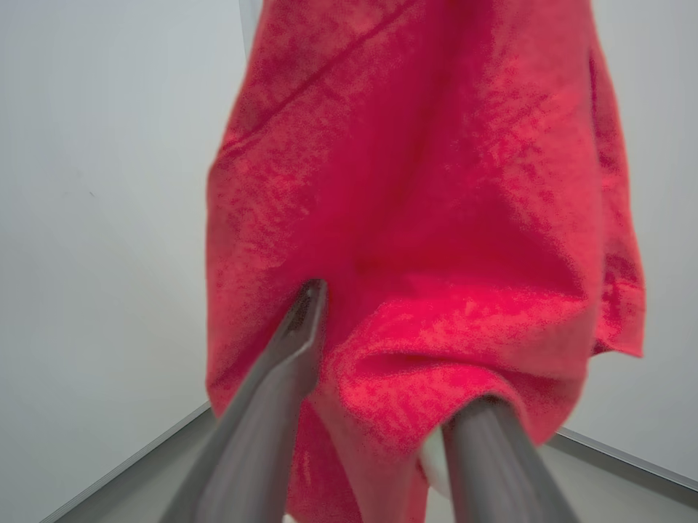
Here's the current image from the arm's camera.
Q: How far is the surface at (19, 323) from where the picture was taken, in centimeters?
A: About 41.9 centimeters.
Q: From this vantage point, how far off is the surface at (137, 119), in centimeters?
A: About 46.3 centimeters.
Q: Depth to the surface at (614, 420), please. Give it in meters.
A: About 0.545 meters.
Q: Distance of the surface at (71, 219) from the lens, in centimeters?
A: About 43.6 centimeters.
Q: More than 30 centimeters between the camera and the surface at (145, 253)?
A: Yes.
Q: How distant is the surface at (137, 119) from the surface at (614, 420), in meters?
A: About 0.830 meters.
